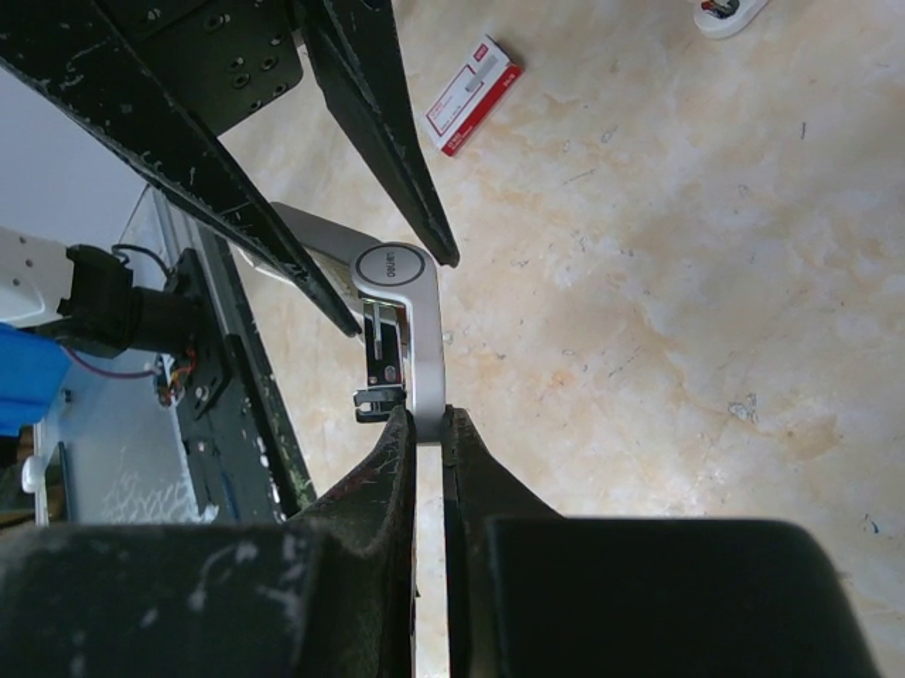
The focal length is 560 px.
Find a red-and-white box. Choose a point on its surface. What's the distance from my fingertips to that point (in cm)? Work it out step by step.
Where the fingertips would meet: at (438, 418), depth ≈ 14.9 cm
Red-and-white box: at (488, 74), depth ≈ 33.7 cm
Forward = object depth - fingertip depth = 33.7 - 14.9 = 18.8 cm
Right of the fingertips ≈ 2.6 cm
Down from the fingertips ≈ -18.5 cm
Distance = √(forward² + right² + down²) = √(18.8² + 2.6² + (-18.5)²) = 26.5 cm
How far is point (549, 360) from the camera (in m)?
0.292
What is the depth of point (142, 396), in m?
0.646
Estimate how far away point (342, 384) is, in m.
0.405
